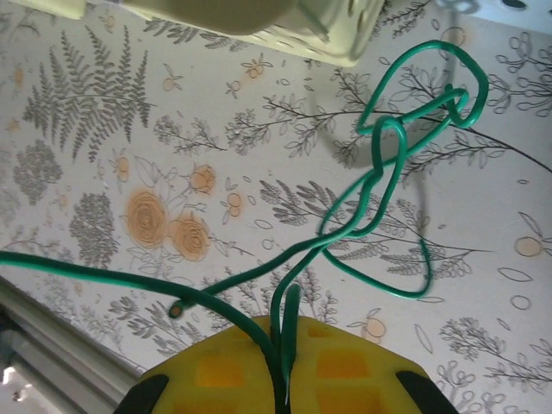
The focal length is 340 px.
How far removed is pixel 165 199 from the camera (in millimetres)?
219

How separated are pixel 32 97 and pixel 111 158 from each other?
0.377 ft

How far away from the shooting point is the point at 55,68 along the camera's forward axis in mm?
266

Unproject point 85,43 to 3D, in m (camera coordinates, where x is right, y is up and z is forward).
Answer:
(-0.142, 0.121, 0.246)

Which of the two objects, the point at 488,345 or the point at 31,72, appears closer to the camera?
the point at 488,345

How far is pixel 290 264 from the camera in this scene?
18.0 centimetres

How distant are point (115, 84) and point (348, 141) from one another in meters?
0.174

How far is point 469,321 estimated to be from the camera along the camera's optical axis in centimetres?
14.2

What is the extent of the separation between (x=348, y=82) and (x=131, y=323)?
0.219 m

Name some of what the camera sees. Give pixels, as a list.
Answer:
- yellow basket [285,24]

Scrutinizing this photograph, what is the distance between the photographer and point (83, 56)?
24.9 centimetres

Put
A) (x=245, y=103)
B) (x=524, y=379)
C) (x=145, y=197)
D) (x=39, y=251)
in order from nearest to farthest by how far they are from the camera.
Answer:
1. (x=524, y=379)
2. (x=245, y=103)
3. (x=145, y=197)
4. (x=39, y=251)

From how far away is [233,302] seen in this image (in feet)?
0.654

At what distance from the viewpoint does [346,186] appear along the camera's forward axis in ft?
0.534

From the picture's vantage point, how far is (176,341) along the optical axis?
0.224m

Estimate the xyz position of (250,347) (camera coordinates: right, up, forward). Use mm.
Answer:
(-6, -31, 73)

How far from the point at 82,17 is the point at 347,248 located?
0.831 ft

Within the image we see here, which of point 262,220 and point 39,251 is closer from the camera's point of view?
point 262,220
